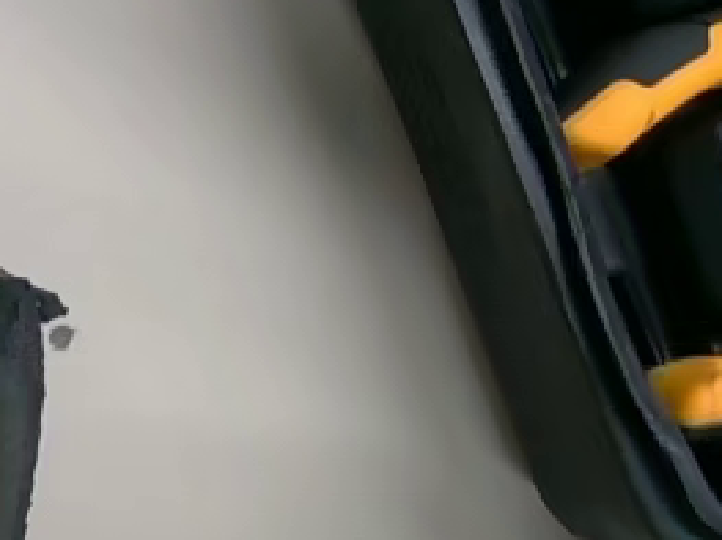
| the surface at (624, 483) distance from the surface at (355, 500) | 4 centimeters. |
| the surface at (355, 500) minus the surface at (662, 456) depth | 2 centimeters. |
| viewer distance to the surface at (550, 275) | 11 centimeters. |
